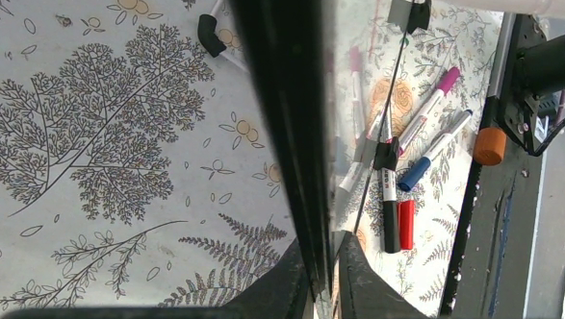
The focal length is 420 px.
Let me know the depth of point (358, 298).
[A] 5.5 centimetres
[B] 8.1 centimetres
B
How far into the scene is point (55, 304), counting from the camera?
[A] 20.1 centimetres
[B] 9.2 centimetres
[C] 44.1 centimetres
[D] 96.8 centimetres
A
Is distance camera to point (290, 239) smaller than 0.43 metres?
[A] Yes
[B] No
A
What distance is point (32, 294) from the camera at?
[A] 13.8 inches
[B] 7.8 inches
B
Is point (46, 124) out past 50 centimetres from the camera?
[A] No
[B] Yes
A
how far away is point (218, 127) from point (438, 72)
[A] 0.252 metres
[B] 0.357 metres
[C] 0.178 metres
A
